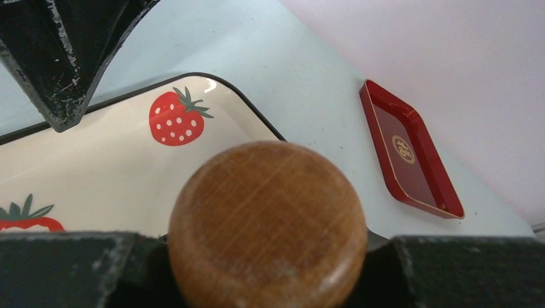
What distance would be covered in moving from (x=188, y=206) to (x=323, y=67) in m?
0.43

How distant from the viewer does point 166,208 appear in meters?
0.19

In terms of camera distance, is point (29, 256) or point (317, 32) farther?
point (317, 32)

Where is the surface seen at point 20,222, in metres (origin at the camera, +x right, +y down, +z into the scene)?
(-0.133, 0.036, 0.143)

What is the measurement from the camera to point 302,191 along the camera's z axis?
70 mm

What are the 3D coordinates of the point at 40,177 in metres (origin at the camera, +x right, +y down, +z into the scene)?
(-0.136, 0.013, 0.158)

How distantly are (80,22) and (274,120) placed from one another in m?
0.21

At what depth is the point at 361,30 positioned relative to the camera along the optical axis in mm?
499

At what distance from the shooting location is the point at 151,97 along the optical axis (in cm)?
22.0

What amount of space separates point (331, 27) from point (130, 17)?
1.458ft

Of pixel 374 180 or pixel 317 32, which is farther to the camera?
pixel 317 32

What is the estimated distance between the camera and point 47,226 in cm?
14.9

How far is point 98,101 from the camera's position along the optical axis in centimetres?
20.4

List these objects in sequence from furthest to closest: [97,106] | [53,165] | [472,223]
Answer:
[472,223], [97,106], [53,165]

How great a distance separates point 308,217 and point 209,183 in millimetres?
27

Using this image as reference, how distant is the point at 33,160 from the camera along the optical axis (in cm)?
16.0

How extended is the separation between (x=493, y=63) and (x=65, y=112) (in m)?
0.60

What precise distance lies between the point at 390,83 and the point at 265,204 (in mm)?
554

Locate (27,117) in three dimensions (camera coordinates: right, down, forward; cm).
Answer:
(-15.7, -2.4, 17.3)

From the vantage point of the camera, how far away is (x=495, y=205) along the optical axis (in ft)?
1.94

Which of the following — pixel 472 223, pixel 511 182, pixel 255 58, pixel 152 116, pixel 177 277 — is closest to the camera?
pixel 177 277

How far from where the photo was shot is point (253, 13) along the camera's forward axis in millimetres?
421

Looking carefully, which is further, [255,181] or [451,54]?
[451,54]
